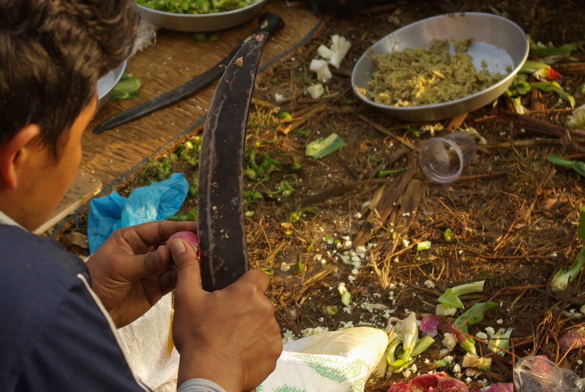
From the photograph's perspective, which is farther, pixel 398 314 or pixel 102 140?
pixel 102 140

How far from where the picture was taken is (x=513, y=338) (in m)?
2.54

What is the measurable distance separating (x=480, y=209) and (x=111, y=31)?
216cm

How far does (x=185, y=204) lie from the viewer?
3087 mm

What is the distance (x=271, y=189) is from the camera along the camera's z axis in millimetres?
3223

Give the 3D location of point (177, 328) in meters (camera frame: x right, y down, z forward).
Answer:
(-0.28, 0.32, 1.54)

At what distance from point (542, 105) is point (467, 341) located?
5.24 feet

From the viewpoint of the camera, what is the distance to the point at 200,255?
5.72ft

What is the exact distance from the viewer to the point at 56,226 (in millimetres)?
2983

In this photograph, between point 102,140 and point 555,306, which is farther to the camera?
point 102,140

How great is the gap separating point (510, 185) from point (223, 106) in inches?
67.1

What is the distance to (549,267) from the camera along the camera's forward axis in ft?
9.13

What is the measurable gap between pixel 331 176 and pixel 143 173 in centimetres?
94

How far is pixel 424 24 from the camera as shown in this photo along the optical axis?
3.83 m

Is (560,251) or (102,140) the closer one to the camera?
(560,251)

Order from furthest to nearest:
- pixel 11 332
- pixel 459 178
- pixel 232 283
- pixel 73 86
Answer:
1. pixel 459 178
2. pixel 232 283
3. pixel 73 86
4. pixel 11 332

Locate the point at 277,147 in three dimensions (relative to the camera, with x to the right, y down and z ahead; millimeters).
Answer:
(-80, -256, 3401)

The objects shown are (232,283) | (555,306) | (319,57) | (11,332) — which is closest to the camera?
(11,332)

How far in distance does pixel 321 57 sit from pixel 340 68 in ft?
0.48

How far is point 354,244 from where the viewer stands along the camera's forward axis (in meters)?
2.93

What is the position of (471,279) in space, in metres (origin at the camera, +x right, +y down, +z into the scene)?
(0.74, 0.34, 2.77)

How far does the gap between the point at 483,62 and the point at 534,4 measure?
75 cm

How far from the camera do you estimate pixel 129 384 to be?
110cm
